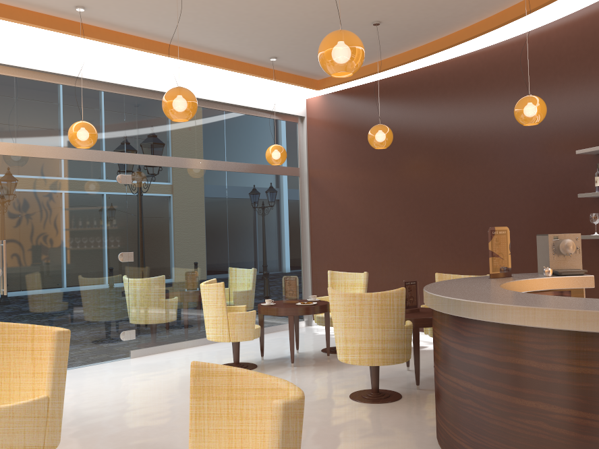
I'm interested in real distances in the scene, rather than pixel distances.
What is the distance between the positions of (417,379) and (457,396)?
7.22 ft

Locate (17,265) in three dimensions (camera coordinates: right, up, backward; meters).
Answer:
(-3.16, -0.46, -6.70)

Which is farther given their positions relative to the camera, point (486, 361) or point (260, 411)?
point (486, 361)

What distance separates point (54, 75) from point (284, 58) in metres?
3.06

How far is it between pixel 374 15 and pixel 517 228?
3025 mm

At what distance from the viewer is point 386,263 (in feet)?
29.1

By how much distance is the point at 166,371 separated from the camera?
6.81 metres

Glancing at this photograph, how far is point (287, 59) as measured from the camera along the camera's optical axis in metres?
8.45

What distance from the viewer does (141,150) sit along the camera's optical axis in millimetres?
7883

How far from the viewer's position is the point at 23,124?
22.3ft

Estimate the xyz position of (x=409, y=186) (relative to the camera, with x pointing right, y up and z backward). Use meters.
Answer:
(1.57, 0.54, -8.53)

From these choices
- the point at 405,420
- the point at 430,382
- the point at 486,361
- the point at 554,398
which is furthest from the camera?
the point at 430,382

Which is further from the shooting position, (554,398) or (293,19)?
(293,19)

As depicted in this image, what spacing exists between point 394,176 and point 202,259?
3026mm

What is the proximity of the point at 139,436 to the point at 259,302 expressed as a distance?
4.72m

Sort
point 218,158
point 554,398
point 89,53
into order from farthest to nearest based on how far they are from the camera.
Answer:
1. point 218,158
2. point 89,53
3. point 554,398

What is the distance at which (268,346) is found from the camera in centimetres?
823

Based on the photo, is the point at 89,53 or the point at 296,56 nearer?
the point at 89,53

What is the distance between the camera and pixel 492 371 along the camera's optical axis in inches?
127

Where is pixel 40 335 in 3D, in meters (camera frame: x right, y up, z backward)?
(-1.57, -0.67, -3.64)

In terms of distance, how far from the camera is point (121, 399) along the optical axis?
5.67m

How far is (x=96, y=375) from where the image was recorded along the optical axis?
675cm

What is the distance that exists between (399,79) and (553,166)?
2.80 metres
